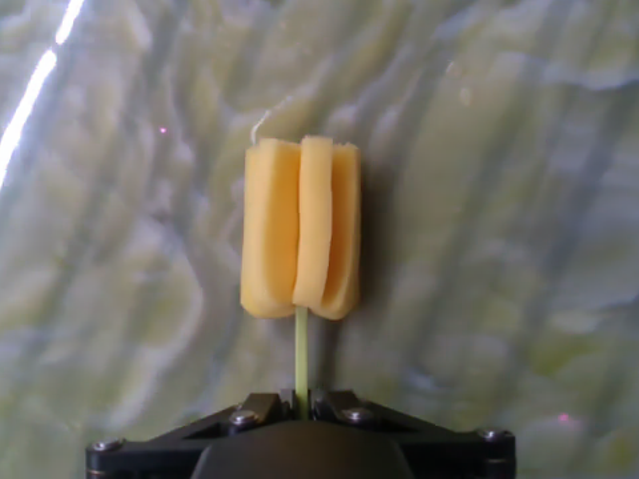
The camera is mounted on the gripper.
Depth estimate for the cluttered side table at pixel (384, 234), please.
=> no cluttered side table visible
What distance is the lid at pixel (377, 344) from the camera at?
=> lid not visible
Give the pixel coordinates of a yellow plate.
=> not in this picture
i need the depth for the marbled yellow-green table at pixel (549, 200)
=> 260 millimetres
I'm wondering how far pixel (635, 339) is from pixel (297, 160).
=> 167 millimetres
